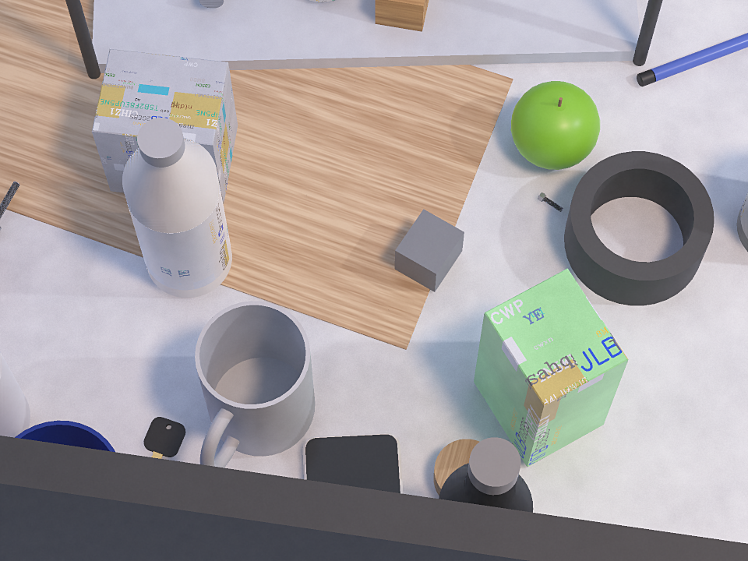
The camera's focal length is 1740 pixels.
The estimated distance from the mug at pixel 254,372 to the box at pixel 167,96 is 0.21 m.
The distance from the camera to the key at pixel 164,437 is 1.26 m.
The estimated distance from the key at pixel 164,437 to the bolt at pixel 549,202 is 0.34 m.
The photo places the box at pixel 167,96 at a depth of 1.26 m.
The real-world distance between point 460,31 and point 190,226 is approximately 0.31 m.
